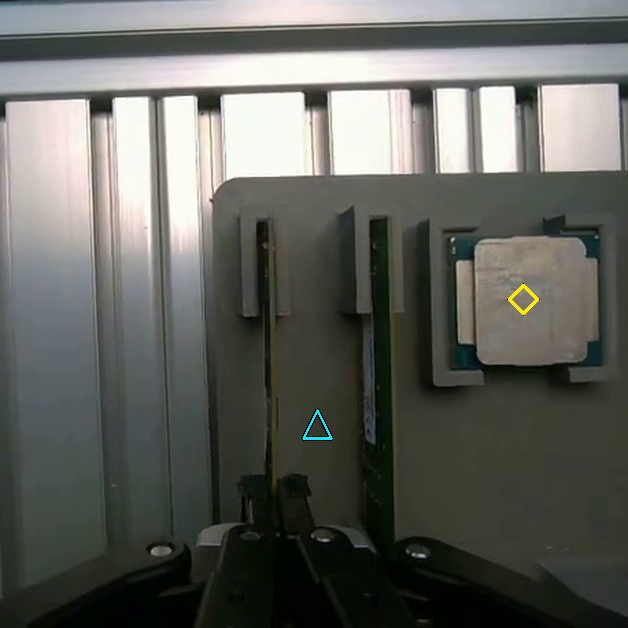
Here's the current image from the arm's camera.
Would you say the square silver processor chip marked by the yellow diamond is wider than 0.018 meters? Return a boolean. true
